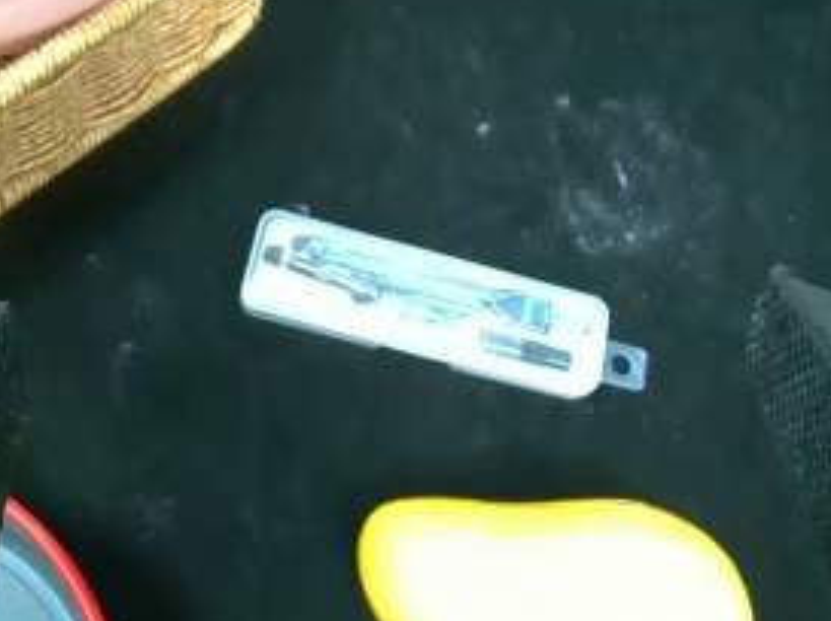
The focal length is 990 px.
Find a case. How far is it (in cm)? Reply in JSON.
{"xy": [424, 308], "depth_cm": 33.4}
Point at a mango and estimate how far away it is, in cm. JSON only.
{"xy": [558, 598], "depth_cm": 27.8}
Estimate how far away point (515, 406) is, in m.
0.339
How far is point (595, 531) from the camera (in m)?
0.290
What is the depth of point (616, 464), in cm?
33.8
